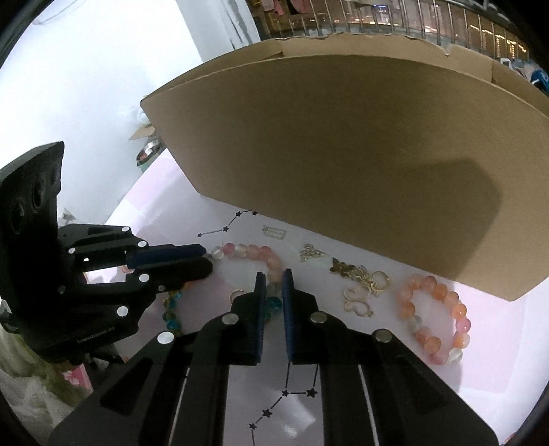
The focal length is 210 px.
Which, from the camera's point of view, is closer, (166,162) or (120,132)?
(166,162)

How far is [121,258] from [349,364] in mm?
156

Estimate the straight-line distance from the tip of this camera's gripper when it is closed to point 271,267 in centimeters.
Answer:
1.4

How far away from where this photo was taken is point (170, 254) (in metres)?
0.131

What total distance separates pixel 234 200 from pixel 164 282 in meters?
0.088

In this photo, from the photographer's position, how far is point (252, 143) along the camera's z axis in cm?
9.9

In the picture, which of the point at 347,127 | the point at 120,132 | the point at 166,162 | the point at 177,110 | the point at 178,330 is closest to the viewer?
the point at 347,127

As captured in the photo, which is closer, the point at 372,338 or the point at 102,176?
the point at 372,338

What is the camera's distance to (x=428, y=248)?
8.7cm

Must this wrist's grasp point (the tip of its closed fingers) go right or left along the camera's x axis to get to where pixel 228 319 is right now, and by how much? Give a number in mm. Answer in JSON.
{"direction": "left", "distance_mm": 19}

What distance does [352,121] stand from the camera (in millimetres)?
60

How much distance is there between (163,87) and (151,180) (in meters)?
0.175

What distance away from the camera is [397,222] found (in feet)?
0.290

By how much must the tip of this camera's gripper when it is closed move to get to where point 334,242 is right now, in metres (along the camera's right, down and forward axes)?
(0.040, -0.026, 0.006)

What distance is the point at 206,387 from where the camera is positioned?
0.147 ft

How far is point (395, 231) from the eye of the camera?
0.094 meters

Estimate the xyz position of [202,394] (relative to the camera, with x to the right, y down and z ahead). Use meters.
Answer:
(-0.019, 0.046, 0.042)

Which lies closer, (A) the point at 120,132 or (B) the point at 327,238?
(B) the point at 327,238

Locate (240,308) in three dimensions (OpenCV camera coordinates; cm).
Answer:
(-1.4, 3.6, 8.8)

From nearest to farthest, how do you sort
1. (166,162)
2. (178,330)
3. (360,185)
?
(360,185), (178,330), (166,162)

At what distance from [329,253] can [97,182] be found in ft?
5.074

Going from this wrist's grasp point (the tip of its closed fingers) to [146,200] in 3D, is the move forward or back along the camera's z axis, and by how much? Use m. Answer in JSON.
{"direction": "forward", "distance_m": 0.113}

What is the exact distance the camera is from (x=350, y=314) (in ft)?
0.346

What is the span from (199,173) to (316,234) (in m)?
0.106

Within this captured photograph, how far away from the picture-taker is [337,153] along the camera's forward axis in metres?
0.076

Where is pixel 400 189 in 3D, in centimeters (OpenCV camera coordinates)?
(5.1, -1.5, 7.2)
